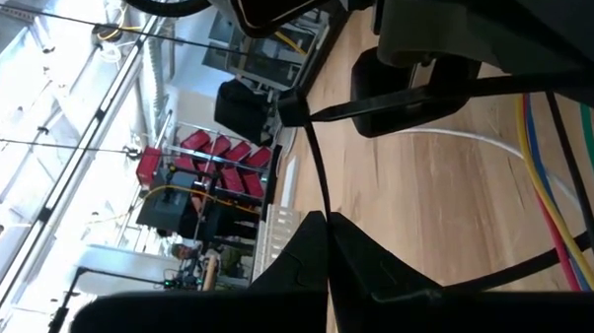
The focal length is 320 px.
How far is the spot at column 98, row 137 from where the picture was taken? The spot at column 98, row 137 is at a depth of 319.9 cm.
How far away does the spot at column 381, row 171 sit from the point where this was shot? The spot at column 381, row 171 sits 26.6 cm from the camera.
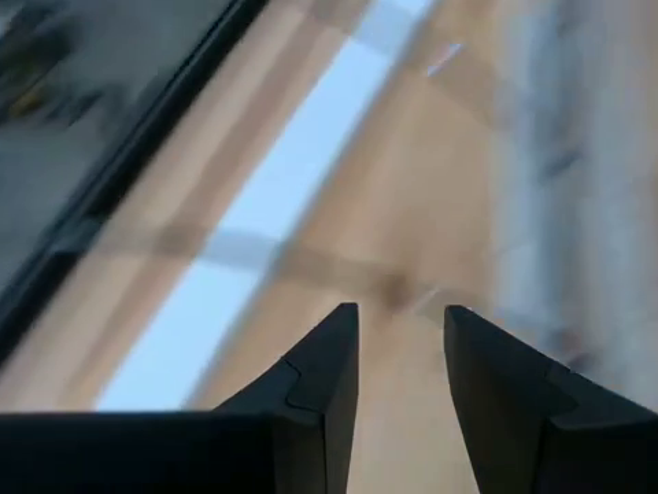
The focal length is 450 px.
How far is the spot at column 387, row 154 from where the picture was taken? The spot at column 387, row 154 is at a depth of 28.2 cm.
How far away does the spot at column 558, row 99 sit from the point where this was shot? The spot at column 558, row 99 sits 26.1 cm from the camera.
